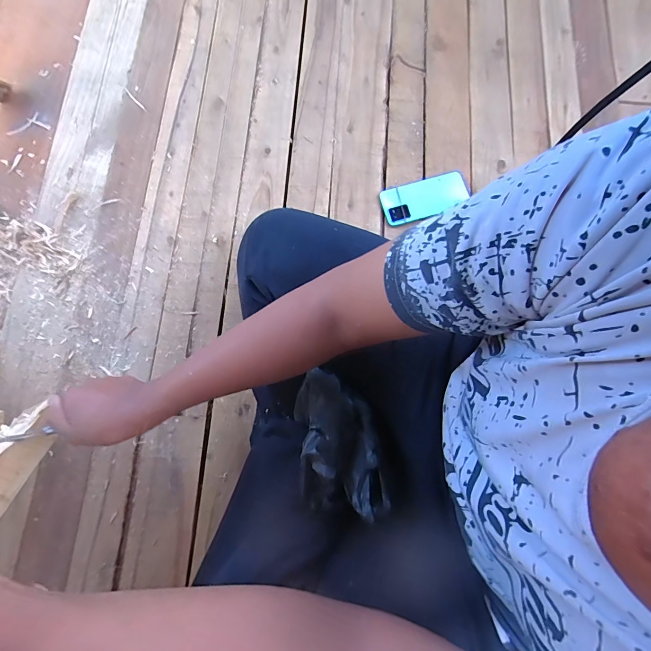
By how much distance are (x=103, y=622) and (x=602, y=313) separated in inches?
14.26

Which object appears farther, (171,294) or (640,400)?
(171,294)

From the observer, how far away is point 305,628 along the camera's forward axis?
27.6 cm

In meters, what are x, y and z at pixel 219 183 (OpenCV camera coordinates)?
(-0.207, -0.276, 0.714)

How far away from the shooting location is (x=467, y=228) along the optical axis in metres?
0.250

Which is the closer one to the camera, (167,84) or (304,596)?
(304,596)

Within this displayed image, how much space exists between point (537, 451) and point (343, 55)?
0.850m

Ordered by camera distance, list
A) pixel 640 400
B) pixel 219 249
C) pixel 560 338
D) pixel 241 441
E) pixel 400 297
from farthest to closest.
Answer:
pixel 219 249 → pixel 241 441 → pixel 400 297 → pixel 560 338 → pixel 640 400

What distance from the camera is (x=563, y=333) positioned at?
0.707ft

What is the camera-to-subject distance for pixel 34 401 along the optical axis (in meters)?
0.612

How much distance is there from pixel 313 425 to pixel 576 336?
277 mm

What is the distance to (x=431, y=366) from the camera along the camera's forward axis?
477 millimetres

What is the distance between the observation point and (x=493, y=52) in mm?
782

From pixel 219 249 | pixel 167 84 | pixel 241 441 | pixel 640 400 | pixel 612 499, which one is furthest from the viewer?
pixel 167 84

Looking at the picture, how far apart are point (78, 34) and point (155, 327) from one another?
2.244ft

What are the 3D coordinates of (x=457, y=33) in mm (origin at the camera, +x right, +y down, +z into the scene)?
(267, -592, 741)

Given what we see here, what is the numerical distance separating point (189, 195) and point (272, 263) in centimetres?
31.3

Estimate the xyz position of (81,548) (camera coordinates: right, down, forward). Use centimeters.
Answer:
(-37.4, 34.1, 56.0)

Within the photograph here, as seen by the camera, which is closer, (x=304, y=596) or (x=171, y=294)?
(x=304, y=596)

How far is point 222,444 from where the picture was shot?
0.608 meters

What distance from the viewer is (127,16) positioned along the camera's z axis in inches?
31.36

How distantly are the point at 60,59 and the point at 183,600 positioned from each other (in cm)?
101.0

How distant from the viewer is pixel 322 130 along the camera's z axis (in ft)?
2.441
